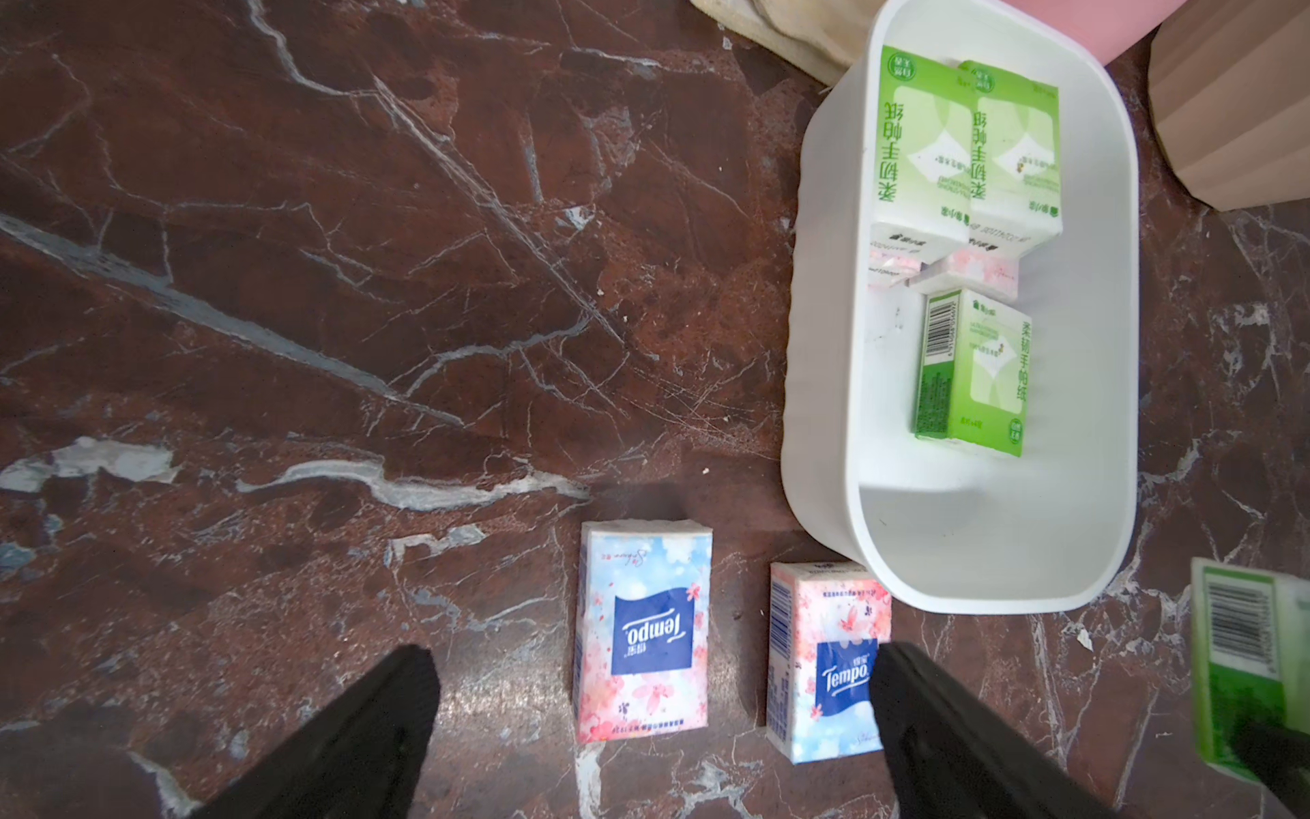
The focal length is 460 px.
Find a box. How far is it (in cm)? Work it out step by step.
Location: (971, 405)
Edges: (968, 442), (982, 295)
Span in the image = sqrt((982 - 968)^2 + (442 - 295)^2) = 148 px
Actual span: about 7.2 cm
Distance = focal length * actual span / span in the image = 460 * 7.2 / 148 = 22.4 cm
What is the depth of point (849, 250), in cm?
17.5
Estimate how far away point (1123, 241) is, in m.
0.225
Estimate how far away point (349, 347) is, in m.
0.176
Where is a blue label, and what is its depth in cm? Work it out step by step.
Location: (652, 624)
Edges: (614, 631), (691, 631)
Span in the image = 691 - 614 = 77 px
Actual span: about 3.1 cm
Distance = focal length * actual span / span in the image = 460 * 3.1 / 77 = 18.5 cm
